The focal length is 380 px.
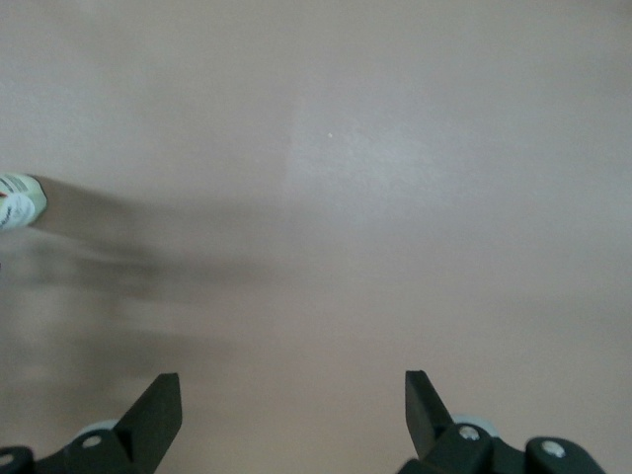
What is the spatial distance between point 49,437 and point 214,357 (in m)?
0.28

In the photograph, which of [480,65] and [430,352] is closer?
[480,65]

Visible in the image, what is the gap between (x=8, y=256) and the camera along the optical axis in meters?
0.54

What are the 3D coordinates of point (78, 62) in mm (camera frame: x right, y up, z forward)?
(-318, 234, 502)

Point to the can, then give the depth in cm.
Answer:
(19, 197), 46.4 cm

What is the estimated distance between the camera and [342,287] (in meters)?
0.57

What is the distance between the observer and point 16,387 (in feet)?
1.86

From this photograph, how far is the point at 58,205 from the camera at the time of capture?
1.738 ft

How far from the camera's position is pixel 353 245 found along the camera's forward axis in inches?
22.02

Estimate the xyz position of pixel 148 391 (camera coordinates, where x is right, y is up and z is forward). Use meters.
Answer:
(-0.060, -0.054, 0.133)

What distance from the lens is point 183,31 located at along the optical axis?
50.3 cm

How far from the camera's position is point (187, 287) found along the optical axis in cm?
55.7

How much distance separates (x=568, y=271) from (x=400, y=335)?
0.28 metres

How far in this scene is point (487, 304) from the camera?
1.917ft

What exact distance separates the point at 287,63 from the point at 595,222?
0.51 metres

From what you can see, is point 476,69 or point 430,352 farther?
point 430,352

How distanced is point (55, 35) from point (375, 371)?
0.65 meters

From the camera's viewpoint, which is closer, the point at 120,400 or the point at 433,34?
the point at 433,34
